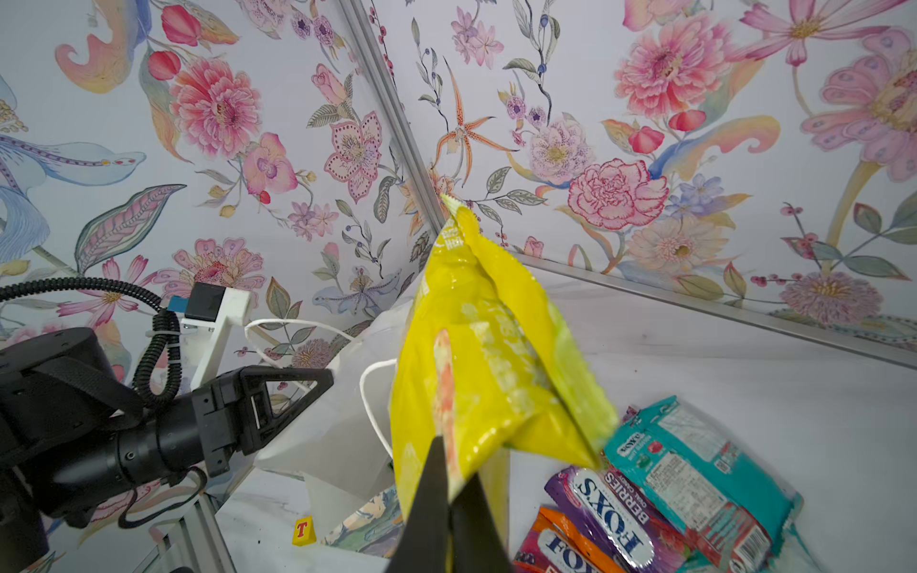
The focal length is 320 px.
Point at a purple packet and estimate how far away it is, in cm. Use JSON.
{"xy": [600, 502], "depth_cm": 38.6}
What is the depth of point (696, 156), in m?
0.44
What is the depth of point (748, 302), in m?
0.52
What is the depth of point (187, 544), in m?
0.55
